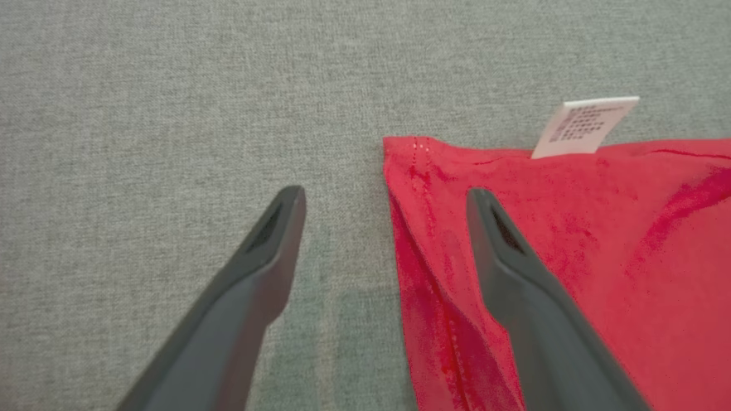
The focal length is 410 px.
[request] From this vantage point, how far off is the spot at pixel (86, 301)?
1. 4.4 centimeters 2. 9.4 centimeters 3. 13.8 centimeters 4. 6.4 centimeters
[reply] 3
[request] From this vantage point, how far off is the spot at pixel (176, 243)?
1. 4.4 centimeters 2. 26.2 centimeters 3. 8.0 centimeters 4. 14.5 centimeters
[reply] 4
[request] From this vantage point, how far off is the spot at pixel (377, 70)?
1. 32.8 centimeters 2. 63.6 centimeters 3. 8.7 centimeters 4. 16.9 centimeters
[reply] 4
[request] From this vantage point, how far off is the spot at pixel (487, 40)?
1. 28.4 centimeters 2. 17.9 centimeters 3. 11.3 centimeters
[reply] 2
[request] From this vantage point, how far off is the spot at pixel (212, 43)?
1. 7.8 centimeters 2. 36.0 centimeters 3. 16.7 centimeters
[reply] 3
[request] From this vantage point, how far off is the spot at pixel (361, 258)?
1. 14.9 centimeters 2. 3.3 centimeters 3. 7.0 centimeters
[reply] 1
